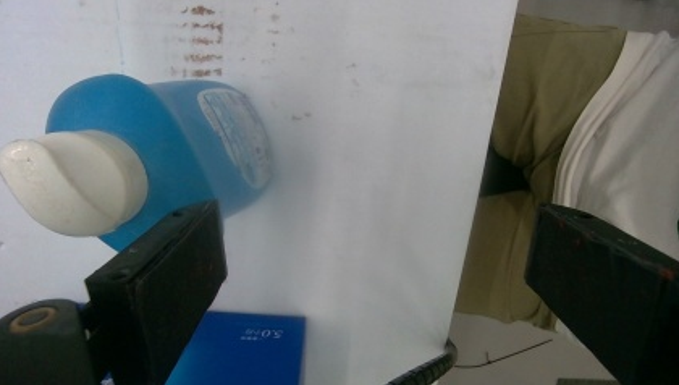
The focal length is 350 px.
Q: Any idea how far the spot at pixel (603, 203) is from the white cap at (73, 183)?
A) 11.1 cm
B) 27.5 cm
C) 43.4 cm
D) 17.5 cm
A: C)
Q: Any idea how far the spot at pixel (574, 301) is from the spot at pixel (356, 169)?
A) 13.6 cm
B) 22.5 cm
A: B)
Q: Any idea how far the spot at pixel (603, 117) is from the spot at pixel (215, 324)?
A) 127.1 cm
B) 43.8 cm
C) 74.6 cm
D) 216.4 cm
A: B)
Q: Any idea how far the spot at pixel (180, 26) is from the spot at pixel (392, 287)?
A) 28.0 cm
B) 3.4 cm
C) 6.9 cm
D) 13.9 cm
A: A)
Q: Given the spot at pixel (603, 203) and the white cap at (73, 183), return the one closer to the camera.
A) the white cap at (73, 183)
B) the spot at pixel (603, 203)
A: A)
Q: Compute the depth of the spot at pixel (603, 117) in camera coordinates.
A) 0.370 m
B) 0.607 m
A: A)
